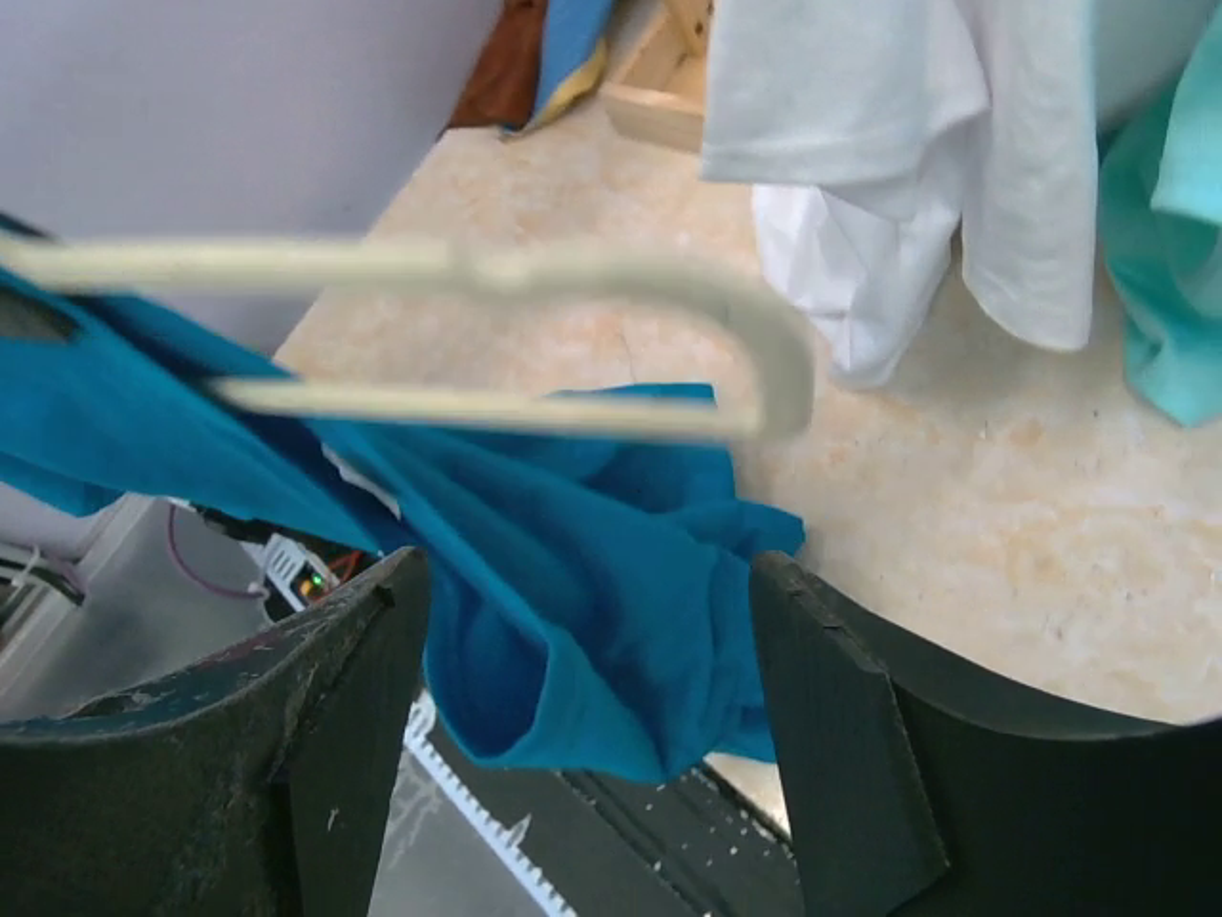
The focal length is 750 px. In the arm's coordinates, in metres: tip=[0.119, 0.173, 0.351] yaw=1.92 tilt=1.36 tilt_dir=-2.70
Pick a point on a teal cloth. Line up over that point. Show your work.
Teal cloth: at (1142, 253)
Going straight down, the gripper lands at: (844, 746)
Gap right in the image ≈ 0.211 m
Gap up in the image ≈ 0.251 m
Image right, in the arm's axes = (cos(yaw), sin(yaw)) = (cos(1.92), sin(1.92)) = (-0.342, 0.940)
Image up, in the arm's axes = (-sin(yaw), cos(yaw)) = (-0.940, -0.342)
Move = gap right · image right + gap up · image up = 0.211 · (-0.342, 0.940) + 0.251 · (-0.940, -0.342) = (-0.308, 0.112) m
Target = tip + move = (0.119, 0.173) + (-0.308, 0.112) = (-0.189, 0.285) m
Distance to move = √((-0.308)² + 0.112²) = 0.328 m
Lined up before moving (within 0.02 m)? 0.328 ≥ 0.02, so no
